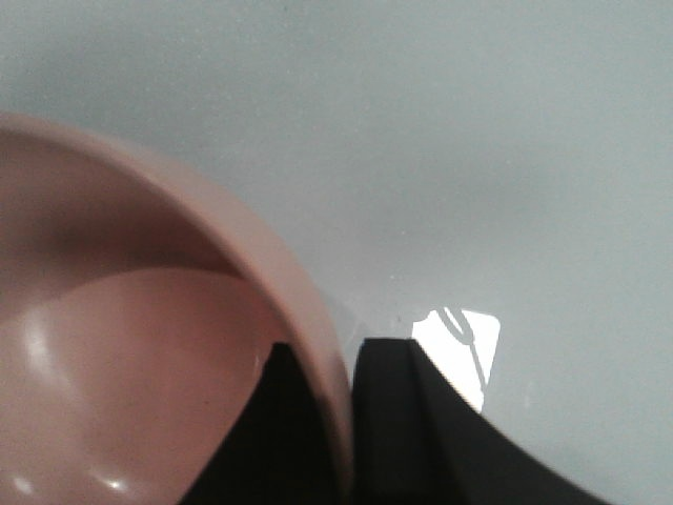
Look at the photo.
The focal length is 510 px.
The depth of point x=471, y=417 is 8.1 cm.
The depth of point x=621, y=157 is 16.5 cm.
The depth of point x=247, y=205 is 17.7 cm.
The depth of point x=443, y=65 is 16.5 cm.
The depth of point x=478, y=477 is 6.6 cm.
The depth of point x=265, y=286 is 15.0 cm.
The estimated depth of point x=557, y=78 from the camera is 16.3 cm.
